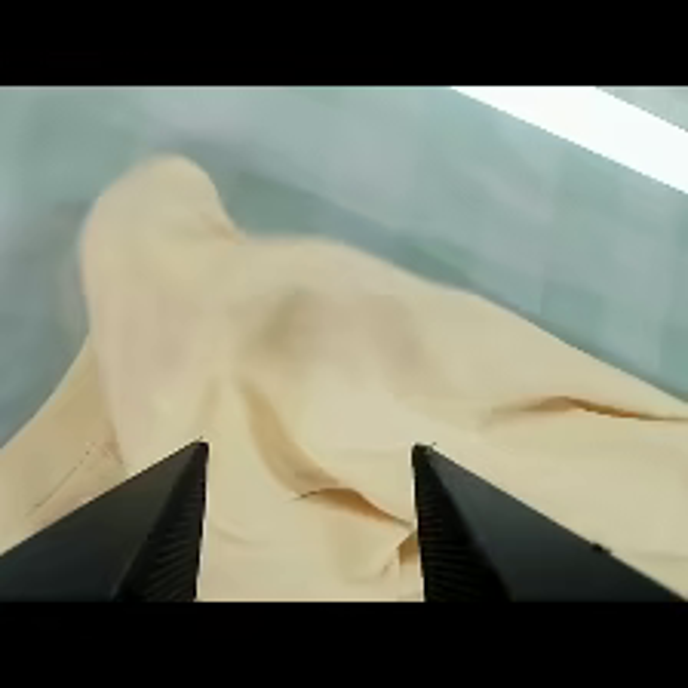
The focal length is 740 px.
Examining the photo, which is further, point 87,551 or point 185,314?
point 185,314

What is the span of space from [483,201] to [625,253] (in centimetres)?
8.8

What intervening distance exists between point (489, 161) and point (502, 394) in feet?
0.362

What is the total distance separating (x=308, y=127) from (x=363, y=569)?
188mm

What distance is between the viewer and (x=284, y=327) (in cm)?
30.4

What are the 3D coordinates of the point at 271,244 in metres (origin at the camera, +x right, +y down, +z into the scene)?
(-0.020, -0.046, 0.304)

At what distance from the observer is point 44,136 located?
27.4cm

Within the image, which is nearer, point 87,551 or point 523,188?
point 87,551

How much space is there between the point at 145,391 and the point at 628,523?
0.791 ft

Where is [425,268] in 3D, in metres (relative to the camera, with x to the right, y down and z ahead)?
(0.047, -0.039, 0.332)

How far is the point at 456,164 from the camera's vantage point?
341mm

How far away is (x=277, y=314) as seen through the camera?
0.302 metres

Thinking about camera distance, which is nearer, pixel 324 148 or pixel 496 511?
pixel 496 511

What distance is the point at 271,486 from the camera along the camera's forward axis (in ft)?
0.975

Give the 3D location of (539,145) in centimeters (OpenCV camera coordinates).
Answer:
(10.7, -10.3, 36.0)

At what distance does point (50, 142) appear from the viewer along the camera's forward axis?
0.900 feet

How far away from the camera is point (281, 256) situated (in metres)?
0.304

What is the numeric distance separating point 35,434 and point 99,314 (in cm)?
4.9

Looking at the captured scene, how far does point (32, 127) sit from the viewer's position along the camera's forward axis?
272 mm

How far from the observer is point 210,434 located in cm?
28.8

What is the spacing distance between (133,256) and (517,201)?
0.184 meters
